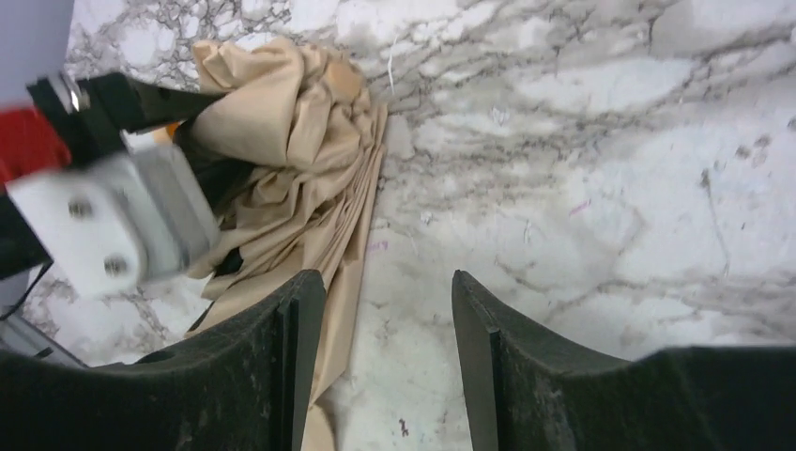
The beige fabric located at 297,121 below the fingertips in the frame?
no
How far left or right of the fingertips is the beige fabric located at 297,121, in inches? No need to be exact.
left 2 inches
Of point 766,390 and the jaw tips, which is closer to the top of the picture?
the jaw tips
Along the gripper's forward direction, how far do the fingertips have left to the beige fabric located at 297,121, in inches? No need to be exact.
roughly 4 inches
